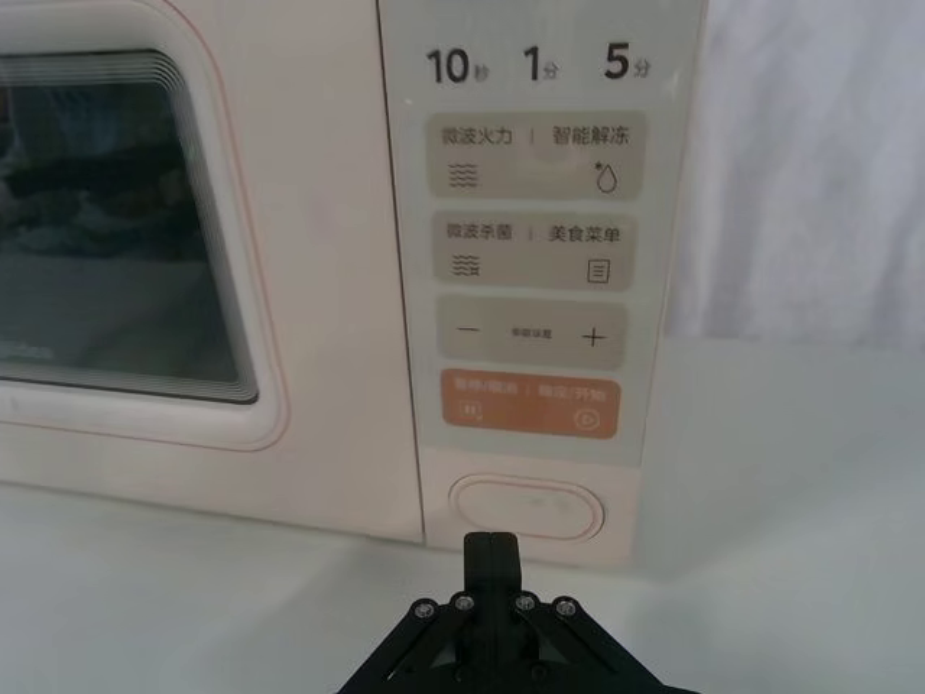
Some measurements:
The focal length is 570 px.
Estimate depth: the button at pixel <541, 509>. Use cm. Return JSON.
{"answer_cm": 21.0}
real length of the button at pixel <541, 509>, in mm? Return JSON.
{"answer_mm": 57}
